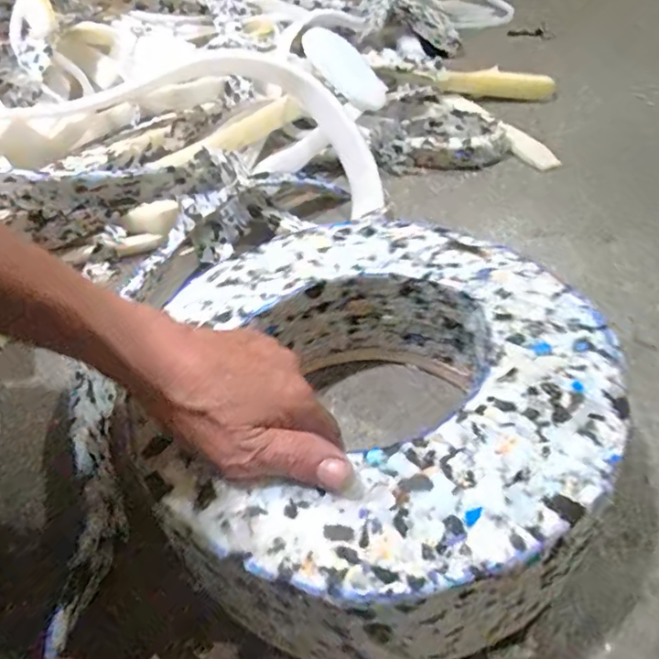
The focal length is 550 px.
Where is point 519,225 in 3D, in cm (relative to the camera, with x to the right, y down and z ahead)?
(22.2, -12.4, 66.2)

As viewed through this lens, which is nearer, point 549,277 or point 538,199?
point 549,277

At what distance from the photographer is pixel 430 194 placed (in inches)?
27.76

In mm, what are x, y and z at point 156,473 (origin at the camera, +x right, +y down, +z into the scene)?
(-95, 78, 299)

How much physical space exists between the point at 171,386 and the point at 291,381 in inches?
2.64

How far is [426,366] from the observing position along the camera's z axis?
47.0cm

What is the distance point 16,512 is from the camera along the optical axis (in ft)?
1.277

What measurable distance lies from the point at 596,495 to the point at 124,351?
24.4cm

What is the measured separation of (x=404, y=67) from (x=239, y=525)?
836 millimetres

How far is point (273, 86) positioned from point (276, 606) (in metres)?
0.670

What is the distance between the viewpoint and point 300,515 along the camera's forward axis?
281 millimetres

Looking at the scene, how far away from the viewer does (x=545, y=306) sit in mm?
387

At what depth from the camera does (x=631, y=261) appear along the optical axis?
1.965 ft

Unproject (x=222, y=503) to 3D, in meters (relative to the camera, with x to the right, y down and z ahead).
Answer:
(-0.056, 0.089, 0.288)

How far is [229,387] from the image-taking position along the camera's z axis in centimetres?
28.9

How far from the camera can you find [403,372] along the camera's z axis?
0.477 meters

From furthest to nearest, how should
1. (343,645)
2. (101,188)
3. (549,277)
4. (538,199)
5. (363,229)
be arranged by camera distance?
(538,199) > (101,188) > (363,229) > (549,277) > (343,645)

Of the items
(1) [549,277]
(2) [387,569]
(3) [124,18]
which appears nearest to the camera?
(2) [387,569]

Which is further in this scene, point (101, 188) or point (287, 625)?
point (101, 188)

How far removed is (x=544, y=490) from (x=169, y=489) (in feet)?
0.618

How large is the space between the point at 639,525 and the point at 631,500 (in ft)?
0.059

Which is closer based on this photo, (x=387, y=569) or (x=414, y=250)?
(x=387, y=569)

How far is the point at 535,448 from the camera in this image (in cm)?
30.4
